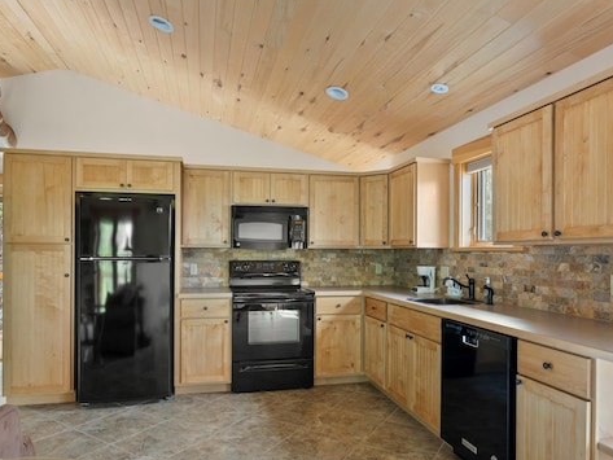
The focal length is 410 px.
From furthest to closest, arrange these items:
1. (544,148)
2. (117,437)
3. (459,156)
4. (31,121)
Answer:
(31,121) > (459,156) > (117,437) > (544,148)

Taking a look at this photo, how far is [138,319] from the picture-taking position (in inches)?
138

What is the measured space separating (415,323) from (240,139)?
2.85m

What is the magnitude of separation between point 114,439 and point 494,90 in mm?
3547

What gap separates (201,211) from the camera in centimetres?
409

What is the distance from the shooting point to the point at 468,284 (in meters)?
3.32

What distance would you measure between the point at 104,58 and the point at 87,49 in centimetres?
15

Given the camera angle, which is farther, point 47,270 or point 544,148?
point 47,270

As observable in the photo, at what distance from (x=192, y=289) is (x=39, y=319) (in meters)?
1.30

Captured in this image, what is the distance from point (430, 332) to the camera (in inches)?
111

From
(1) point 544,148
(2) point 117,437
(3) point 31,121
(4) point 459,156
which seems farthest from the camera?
(3) point 31,121

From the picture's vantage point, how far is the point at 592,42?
7.09 feet

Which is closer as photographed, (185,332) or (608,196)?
(608,196)

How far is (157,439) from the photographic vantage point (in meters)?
2.83

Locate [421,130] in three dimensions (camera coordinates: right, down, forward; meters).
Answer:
(1.03, -0.88, 3.69)

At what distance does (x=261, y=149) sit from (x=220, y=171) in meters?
0.76

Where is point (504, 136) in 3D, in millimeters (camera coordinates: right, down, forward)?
(1210, -568, 2538)

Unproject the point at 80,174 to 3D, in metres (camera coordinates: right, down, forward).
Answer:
(-1.95, -0.48, 3.55)

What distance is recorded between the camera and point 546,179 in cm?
220

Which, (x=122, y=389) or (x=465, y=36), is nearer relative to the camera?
(x=465, y=36)

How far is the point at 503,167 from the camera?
2553 mm

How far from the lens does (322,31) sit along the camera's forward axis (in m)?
2.47

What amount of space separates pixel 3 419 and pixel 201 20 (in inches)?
96.6
